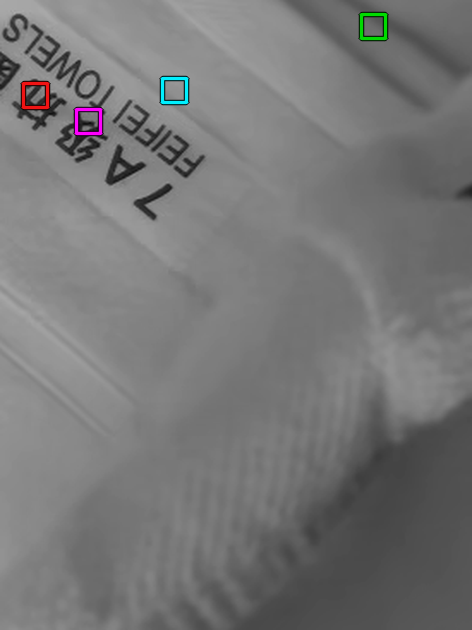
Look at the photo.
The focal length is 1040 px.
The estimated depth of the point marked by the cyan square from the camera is 252 mm.
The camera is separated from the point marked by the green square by 251 mm.
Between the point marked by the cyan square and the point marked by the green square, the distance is 50 mm.
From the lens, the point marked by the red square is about 254 mm away.
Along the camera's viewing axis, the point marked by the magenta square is 253 mm out.
